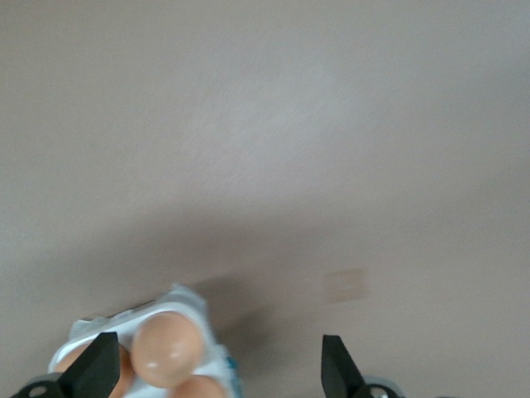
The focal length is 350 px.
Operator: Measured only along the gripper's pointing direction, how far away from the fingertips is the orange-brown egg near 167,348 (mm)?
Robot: 26 millimeters
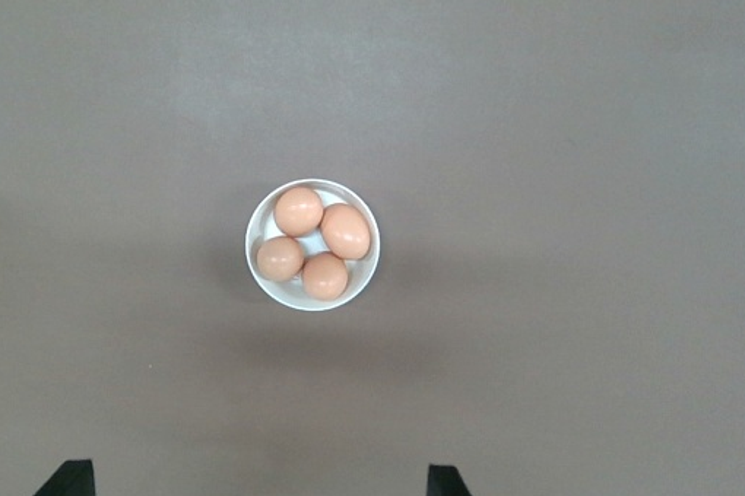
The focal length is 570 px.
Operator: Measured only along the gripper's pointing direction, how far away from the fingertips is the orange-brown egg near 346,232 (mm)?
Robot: 346 millimeters
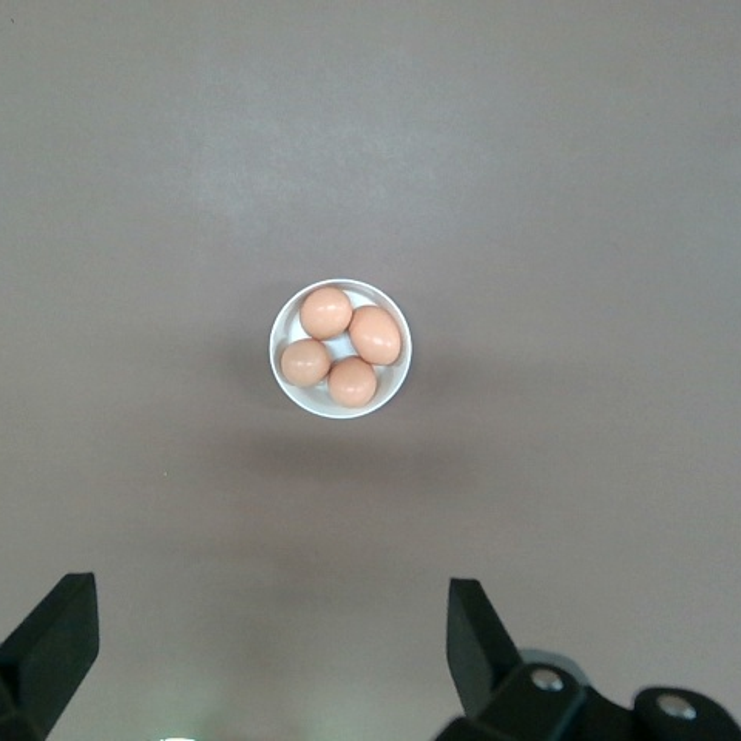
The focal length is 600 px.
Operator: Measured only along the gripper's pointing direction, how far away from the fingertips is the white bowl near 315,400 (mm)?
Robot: 360 millimeters
